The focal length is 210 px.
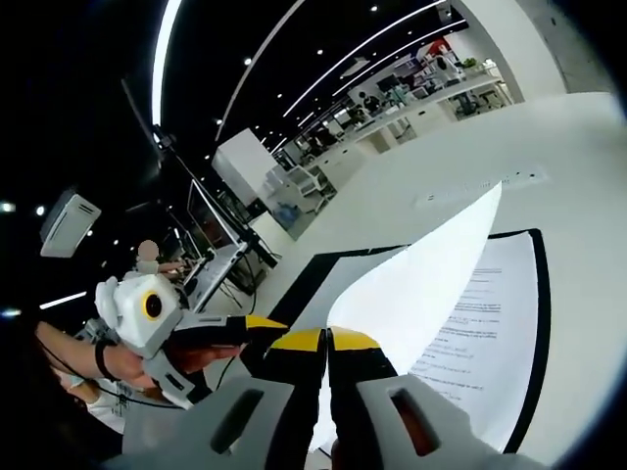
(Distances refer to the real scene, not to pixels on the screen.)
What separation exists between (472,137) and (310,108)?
5.562m

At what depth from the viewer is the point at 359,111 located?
4.509 meters

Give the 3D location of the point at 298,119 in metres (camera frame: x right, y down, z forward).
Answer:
(-0.639, -3.308, 5.015)

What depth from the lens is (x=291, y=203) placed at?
12.979 ft

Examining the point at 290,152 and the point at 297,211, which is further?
the point at 290,152

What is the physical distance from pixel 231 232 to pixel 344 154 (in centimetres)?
231.6

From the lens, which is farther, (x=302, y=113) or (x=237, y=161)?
(x=302, y=113)

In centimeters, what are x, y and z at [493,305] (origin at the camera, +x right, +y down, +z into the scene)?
(17.1, 6.5, 14.6)

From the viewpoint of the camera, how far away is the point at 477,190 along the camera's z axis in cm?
29.2

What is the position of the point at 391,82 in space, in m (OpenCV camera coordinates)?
(1.755, -3.944, 3.877)

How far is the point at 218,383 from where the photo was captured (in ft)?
1.085

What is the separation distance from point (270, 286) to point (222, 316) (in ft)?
1.183

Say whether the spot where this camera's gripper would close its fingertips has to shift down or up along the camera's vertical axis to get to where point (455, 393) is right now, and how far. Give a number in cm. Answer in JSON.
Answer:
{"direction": "down", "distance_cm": 6.7}

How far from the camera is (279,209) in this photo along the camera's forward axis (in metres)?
4.139

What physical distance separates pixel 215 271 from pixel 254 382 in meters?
0.608

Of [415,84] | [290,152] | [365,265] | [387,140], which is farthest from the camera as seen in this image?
[290,152]

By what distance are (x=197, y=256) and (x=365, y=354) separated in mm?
1576

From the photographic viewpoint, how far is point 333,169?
9.213 feet

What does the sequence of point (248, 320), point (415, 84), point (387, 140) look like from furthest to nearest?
point (415, 84) → point (387, 140) → point (248, 320)

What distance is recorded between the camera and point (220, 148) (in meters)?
3.983

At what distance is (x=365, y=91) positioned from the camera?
14.322 feet

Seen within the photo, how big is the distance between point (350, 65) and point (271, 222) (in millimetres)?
5055

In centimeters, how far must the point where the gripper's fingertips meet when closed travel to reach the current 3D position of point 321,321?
20.0

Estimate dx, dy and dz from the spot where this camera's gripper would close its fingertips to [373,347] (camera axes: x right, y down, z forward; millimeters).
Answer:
(20, -12, -42)

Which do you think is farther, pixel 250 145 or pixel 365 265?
pixel 250 145

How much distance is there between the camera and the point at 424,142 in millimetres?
688

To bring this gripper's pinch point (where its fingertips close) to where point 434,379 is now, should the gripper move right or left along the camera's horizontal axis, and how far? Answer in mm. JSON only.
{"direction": "right", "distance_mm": 97}
